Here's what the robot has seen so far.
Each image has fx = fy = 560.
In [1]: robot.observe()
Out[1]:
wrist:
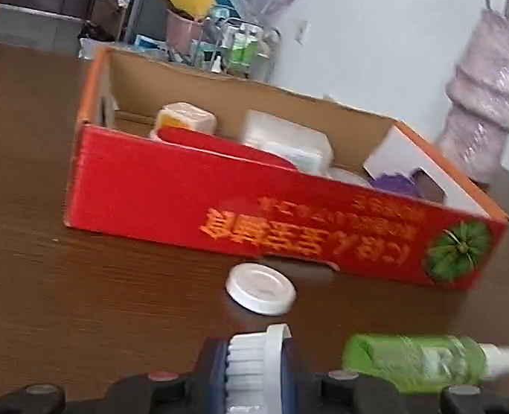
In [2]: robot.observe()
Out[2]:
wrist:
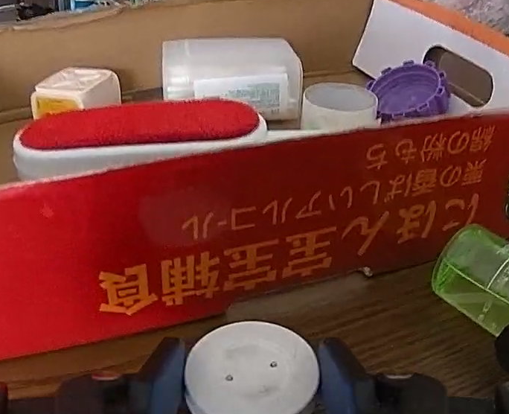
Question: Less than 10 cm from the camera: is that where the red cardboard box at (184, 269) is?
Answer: no

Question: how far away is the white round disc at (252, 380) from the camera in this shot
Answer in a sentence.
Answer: The distance between the lens and the white round disc at (252, 380) is 13.9 cm.

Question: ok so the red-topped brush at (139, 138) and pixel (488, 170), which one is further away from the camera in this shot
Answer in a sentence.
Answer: Of the red-topped brush at (139, 138) and pixel (488, 170), the camera is farther from the red-topped brush at (139, 138).

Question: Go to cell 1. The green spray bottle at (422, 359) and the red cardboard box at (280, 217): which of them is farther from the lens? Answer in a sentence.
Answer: Comparing the red cardboard box at (280, 217) and the green spray bottle at (422, 359), the more distant object is the red cardboard box.

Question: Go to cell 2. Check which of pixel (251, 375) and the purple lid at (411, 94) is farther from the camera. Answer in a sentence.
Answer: Of pixel (251, 375) and the purple lid at (411, 94), the more remote from the camera is the purple lid at (411, 94).

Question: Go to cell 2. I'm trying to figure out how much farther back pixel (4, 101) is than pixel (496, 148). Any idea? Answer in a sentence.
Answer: Behind pixel (496, 148), at a greater camera distance, sits pixel (4, 101), by 13.6 cm.

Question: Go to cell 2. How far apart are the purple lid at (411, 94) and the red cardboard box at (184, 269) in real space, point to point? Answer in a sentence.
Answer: Taking depth into account, the purple lid at (411, 94) and the red cardboard box at (184, 269) are 21.3 cm apart.

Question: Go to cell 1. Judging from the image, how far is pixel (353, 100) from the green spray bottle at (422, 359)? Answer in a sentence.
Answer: distance from pixel (353, 100) to the green spray bottle at (422, 359) is roughly 142.2 cm

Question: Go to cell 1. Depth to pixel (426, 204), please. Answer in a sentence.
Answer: Pixel (426, 204) appears at a camera distance of 38.7 cm.

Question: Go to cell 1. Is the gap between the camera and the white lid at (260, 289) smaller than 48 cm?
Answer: yes

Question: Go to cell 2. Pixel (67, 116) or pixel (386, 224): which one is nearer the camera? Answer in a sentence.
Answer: In the comparison between pixel (67, 116) and pixel (386, 224), the closer to the camera is pixel (386, 224).

